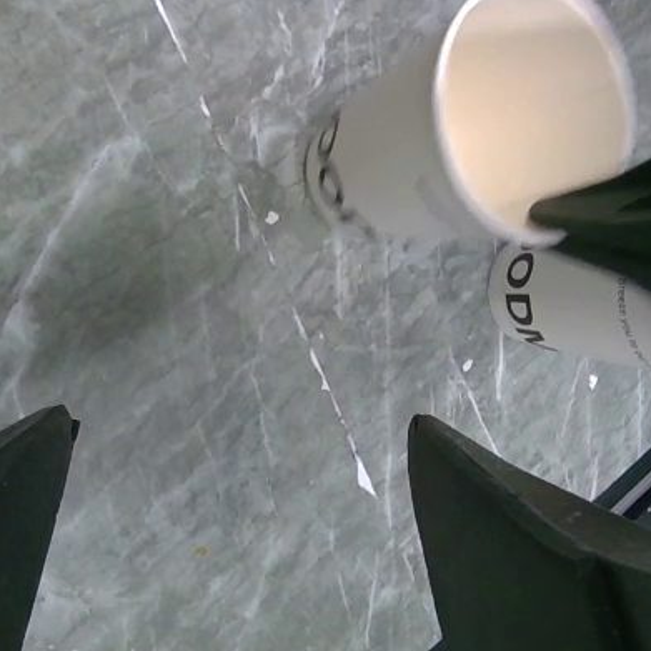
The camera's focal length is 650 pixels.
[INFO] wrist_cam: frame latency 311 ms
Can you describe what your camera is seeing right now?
Two white cups with dark lettering are near the upper right of a scratched grey-green marbled surface, with dark gripper parts reaching in from the edges.
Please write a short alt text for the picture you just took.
White printed cups on a worn, marble-patterned surface beside dark gripper fingers.
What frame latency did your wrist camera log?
The logged frame latency was 311 ms.
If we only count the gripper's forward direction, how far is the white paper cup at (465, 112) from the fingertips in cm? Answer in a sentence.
The axial distance from the jaws to the white paper cup at (465, 112) is 17 cm.
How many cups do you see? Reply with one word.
Two
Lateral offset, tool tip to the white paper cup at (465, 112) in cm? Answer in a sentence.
The sideways correction needed to align the end effector with the white paper cup at (465, 112) is 9 cm to the right.
